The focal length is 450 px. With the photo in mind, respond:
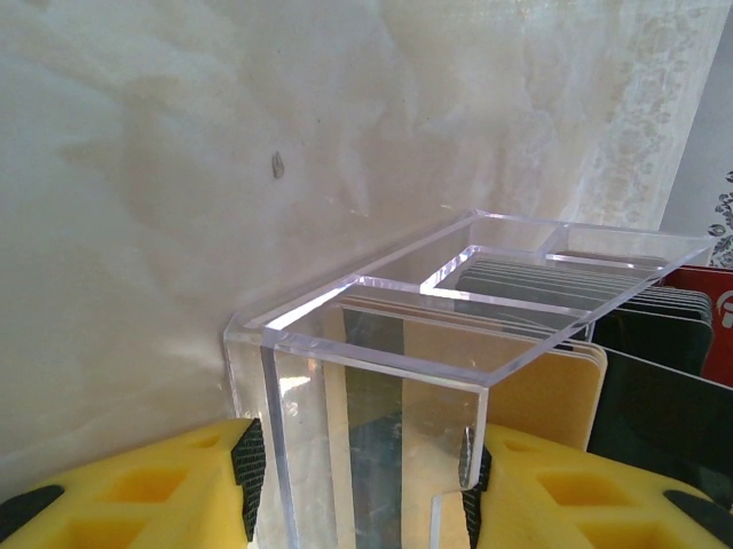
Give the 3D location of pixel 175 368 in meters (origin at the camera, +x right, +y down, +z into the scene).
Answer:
(-0.033, 0.016, 0.081)

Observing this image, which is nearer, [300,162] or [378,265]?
[300,162]

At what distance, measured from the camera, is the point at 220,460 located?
0.071 meters

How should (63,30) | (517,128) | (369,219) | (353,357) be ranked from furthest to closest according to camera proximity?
(517,128)
(369,219)
(353,357)
(63,30)

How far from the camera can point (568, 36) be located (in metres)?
0.170

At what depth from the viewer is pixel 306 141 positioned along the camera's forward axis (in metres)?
0.090

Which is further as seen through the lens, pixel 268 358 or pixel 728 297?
pixel 728 297

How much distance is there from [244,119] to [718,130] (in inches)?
23.98

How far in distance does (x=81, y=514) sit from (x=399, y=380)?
49mm

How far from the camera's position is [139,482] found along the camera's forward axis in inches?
2.75

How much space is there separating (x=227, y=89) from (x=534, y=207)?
14.9 centimetres

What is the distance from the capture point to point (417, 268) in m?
0.116

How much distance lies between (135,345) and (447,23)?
0.103m

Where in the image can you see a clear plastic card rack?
[379, 343]

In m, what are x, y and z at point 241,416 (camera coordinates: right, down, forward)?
(-0.025, 0.029, 0.095)

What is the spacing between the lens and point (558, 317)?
0.087m

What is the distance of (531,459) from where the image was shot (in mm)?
72

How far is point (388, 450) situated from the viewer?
3.44 inches
